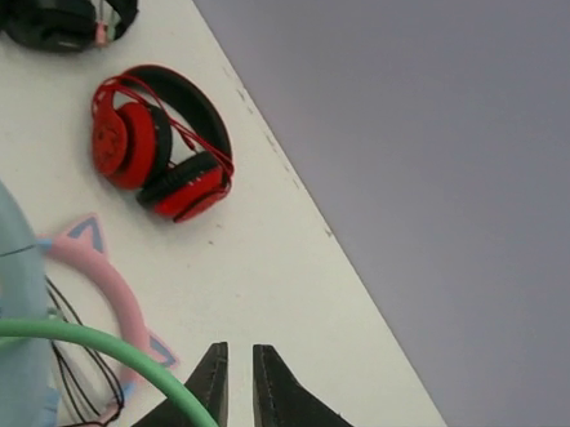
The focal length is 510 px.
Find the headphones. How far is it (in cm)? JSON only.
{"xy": [132, 132], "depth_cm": 48.0}
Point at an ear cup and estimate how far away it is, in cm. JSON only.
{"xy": [52, 18], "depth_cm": 47.8}
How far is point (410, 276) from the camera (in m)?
0.709
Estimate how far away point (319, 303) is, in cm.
68.7
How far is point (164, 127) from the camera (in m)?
0.492
